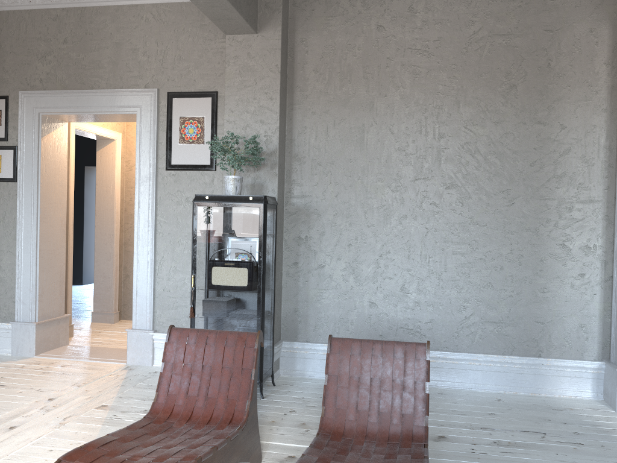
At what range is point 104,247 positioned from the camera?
6.44 meters

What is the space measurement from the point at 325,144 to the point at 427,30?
1.21m

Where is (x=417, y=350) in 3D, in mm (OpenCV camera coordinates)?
(418, 576, 2584)

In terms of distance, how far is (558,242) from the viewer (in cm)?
408

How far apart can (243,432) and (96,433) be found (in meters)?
1.18

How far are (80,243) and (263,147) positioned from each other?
7101mm

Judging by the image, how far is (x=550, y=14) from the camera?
13.4ft

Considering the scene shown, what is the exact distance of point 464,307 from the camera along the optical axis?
4.21 meters

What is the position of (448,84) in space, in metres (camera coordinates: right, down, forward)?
(0.92, -1.16, 4.21)

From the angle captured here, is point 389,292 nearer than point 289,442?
No

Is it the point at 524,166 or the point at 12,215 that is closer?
the point at 524,166

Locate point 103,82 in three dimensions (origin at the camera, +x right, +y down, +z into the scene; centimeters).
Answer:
(-201, -131, 472)

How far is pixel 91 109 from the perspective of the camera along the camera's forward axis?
15.5 ft

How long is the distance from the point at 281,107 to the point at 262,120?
0.18 meters

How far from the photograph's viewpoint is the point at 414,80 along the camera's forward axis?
426 centimetres

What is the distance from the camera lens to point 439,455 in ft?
9.75

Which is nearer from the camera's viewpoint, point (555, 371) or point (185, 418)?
point (185, 418)

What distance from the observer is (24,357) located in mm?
4807

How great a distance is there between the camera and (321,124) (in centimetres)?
439

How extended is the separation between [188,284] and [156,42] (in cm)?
212

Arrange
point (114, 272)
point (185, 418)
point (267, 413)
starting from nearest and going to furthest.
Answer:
point (185, 418)
point (267, 413)
point (114, 272)

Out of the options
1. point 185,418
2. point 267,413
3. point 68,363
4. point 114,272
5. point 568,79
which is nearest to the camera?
point 185,418

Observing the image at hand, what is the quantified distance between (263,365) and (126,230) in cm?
359
